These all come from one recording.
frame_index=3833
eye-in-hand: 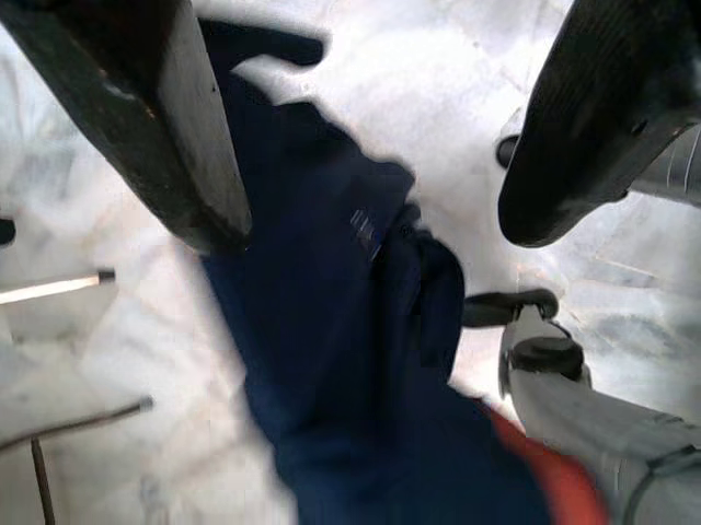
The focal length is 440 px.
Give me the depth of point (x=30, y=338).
approximately 38.0 inches
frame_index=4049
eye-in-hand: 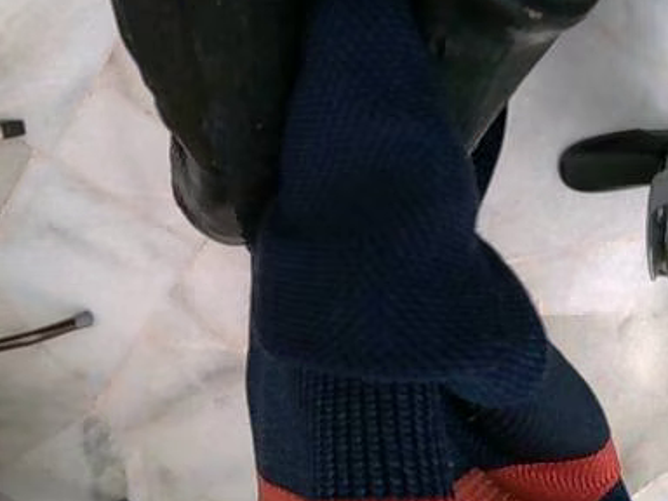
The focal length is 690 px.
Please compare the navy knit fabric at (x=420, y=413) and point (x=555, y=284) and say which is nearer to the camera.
the navy knit fabric at (x=420, y=413)
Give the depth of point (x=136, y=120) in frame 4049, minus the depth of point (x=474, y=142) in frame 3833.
5.5 inches
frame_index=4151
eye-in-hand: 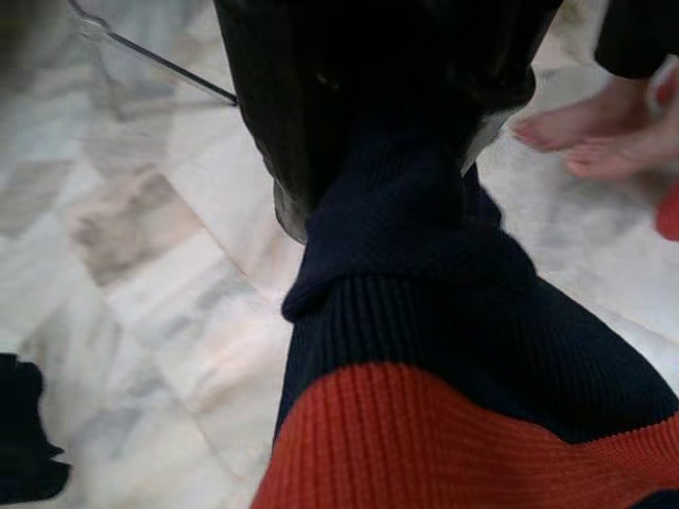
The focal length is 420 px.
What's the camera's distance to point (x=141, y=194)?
approximately 42.2 inches
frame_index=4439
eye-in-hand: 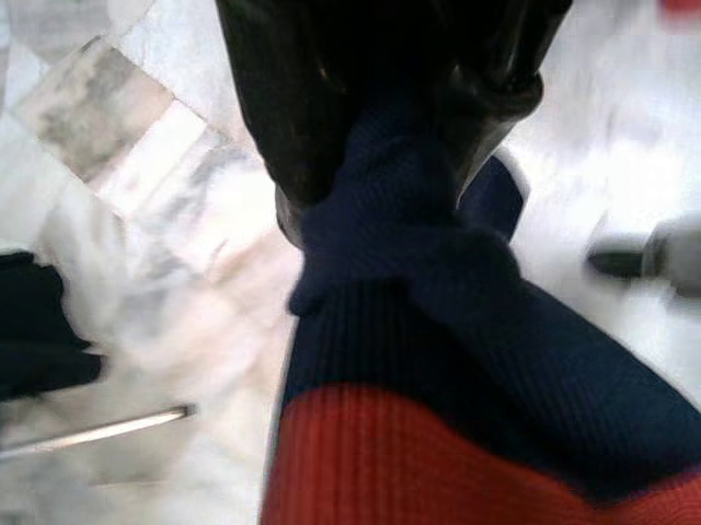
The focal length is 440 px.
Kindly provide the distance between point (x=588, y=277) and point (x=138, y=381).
approximately 36.3 inches
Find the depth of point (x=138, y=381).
approximately 37.7 inches
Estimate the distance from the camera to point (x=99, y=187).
approximately 39.0 inches
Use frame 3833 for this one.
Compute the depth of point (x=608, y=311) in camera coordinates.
approximately 30.8 inches
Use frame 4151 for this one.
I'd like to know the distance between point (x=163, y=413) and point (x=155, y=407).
approximately 0.9 inches
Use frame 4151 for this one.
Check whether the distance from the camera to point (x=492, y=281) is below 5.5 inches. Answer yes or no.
yes
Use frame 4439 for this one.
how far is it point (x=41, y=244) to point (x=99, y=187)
approximately 8.3 inches
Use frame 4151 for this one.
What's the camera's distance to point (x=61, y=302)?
approximately 40.0 inches
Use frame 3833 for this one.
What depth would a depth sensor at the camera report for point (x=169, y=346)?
approximately 37.3 inches
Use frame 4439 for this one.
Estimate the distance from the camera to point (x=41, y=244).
approximately 40.6 inches
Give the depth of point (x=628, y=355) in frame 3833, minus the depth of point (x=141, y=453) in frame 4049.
-13.0 inches
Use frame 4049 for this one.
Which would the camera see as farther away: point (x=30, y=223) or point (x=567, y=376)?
point (x=30, y=223)
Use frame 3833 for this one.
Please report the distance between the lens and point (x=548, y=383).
approximately 15.5 inches
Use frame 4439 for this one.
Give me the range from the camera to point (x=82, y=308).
approximately 39.4 inches
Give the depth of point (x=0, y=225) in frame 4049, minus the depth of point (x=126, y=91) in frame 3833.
36.2 inches
